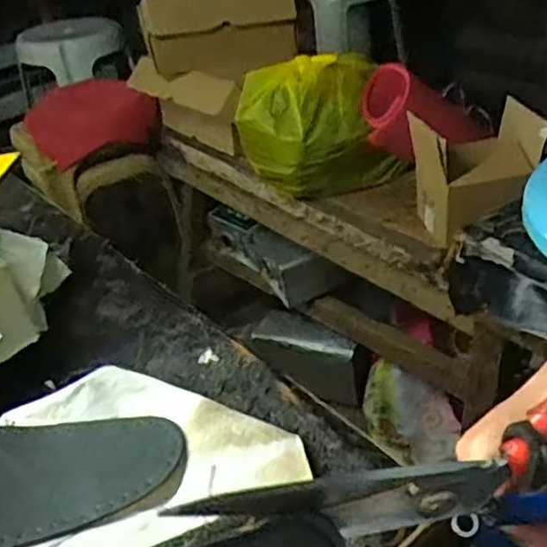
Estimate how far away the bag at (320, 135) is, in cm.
108.4
